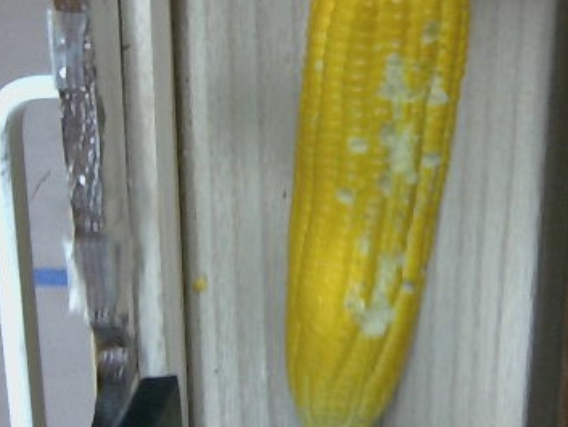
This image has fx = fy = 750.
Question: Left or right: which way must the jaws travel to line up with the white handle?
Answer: Left.

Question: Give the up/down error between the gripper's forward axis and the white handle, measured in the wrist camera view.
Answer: 4.6 cm up.

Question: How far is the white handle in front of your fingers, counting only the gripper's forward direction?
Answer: 7.5 cm.

